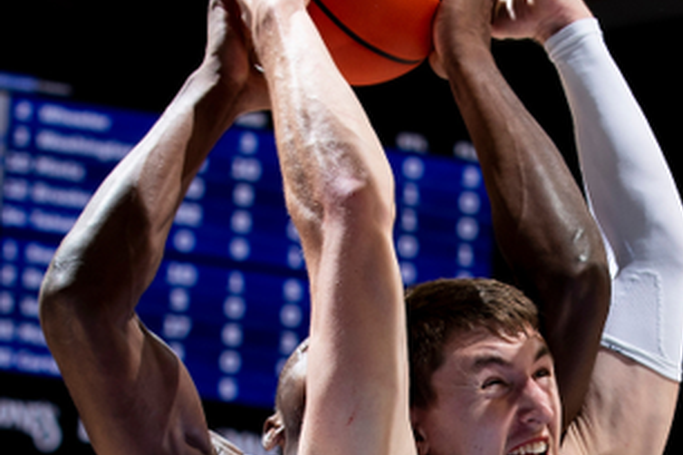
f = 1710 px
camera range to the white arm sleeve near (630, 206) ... 74.5 in
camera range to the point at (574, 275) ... 70.8 in
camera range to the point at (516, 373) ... 66.0 in
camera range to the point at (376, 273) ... 58.1 in
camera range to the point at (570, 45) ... 77.0 in
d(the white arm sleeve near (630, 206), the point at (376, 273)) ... 20.2 in
